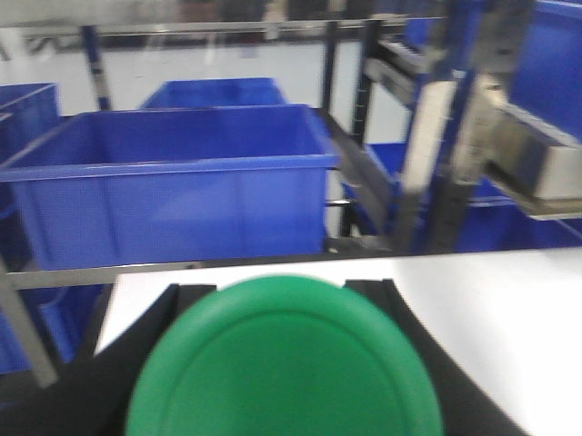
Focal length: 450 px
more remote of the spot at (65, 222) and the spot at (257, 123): spot at (257, 123)
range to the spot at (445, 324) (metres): 0.551
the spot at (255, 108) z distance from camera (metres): 0.934
